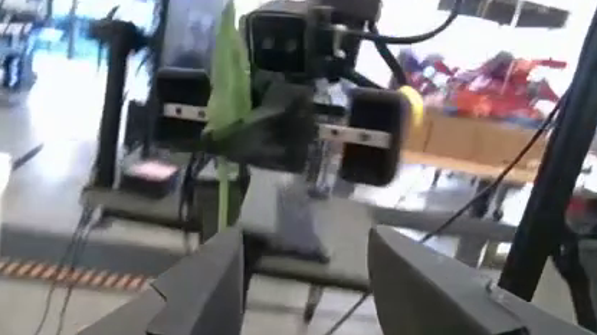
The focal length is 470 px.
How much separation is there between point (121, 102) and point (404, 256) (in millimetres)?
1093

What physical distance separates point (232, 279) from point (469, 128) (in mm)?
2516

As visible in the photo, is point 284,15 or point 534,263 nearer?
point 284,15

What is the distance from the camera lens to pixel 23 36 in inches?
164.46

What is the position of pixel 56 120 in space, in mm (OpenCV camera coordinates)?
(-2429, -477, 4508)

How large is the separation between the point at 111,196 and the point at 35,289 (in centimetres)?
147.1

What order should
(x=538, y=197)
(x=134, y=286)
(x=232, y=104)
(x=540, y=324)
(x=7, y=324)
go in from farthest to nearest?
(x=134, y=286), (x=7, y=324), (x=538, y=197), (x=232, y=104), (x=540, y=324)

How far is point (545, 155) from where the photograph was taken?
608mm

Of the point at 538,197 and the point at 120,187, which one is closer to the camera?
the point at 538,197

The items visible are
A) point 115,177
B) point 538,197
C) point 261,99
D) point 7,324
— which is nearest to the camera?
point 261,99

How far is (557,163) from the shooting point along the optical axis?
59.1 centimetres

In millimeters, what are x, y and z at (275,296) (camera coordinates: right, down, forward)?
(-133, 724, 2591)

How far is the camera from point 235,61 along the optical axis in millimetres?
240

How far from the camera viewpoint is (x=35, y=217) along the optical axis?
9.458 feet

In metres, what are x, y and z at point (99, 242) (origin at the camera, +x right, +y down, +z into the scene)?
(-1.225, 0.461, 2.779)

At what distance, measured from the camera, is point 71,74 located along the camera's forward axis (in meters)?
4.266

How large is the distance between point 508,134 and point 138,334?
2.648 meters

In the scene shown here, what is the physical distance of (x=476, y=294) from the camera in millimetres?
74

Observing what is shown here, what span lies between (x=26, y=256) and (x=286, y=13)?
8.815 feet

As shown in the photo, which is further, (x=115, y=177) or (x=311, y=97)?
(x=115, y=177)

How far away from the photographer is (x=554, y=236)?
0.605 meters

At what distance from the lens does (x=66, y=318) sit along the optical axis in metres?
2.077

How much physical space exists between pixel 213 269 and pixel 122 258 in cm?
284.2
